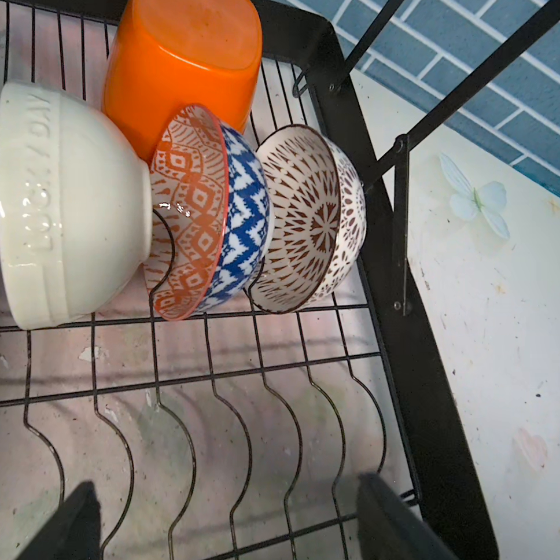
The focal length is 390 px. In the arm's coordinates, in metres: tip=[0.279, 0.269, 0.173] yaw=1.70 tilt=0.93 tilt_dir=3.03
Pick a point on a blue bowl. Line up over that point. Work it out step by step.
Blue bowl: at (247, 232)
Going straight down, the gripper lands at: (138, 478)
Error right in the picture ~ 0.032 m
Error up in the picture ~ 0.104 m
Picture right, in the arm's axes = (cos(yaw), sin(yaw)) = (cos(1.70), sin(1.70)) = (-0.129, 0.992)
Picture up, in the arm's axes = (-sin(yaw), cos(yaw)) = (-0.992, -0.129)
Move = error right * picture right + error up * picture up = 0.032 * (-0.129, 0.992) + 0.104 * (-0.992, -0.129) = (-0.107, 0.018) m
Goal = tip + move = (0.279, 0.269) + (-0.107, 0.018) = (0.172, 0.287) m
Length of the move = sqrt((-0.107)**2 + 0.018**2) = 0.109 m
Lined up to begin with (within 0.02 m)? 0.109 >= 0.02, so no
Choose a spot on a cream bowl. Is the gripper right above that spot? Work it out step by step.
Cream bowl: at (74, 201)
Going straight down, the gripper lands at: (138, 478)
Error right in the picture ~ -0.048 m
Error up in the picture ~ 0.098 m
Picture right, in the arm's axes = (cos(yaw), sin(yaw)) = (cos(1.70), sin(1.70)) = (-0.129, 0.992)
Picture up, in the arm's axes = (-sin(yaw), cos(yaw)) = (-0.992, -0.129)
Move = error right * picture right + error up * picture up = -0.048 * (-0.129, 0.992) + 0.098 * (-0.992, -0.129) = (-0.091, -0.060) m
Goal = tip + move = (0.279, 0.269) + (-0.091, -0.060) = (0.188, 0.209) m
Length of the move = sqrt((-0.091)**2 + (-0.060)**2) = 0.109 m
Lined up (within 0.02 m)? 0.109 >= 0.02, so no
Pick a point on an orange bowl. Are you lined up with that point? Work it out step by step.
Orange bowl: at (186, 51)
Going straight down, the gripper lands at: (138, 478)
Error right in the picture ~ -0.003 m
Error up in the picture ~ 0.211 m
Picture right, in the arm's axes = (cos(yaw), sin(yaw)) = (cos(1.70), sin(1.70)) = (-0.129, 0.992)
Picture up, in the arm's axes = (-sin(yaw), cos(yaw)) = (-0.992, -0.129)
Move = error right * picture right + error up * picture up = -0.003 * (-0.129, 0.992) + 0.211 * (-0.992, -0.129) = (-0.209, -0.030) m
Goal = tip + move = (0.279, 0.269) + (-0.209, -0.030) = (0.070, 0.239) m
Length of the move = sqrt((-0.209)**2 + (-0.030)**2) = 0.211 m
Lined up (within 0.02 m)? 0.211 >= 0.02, so no
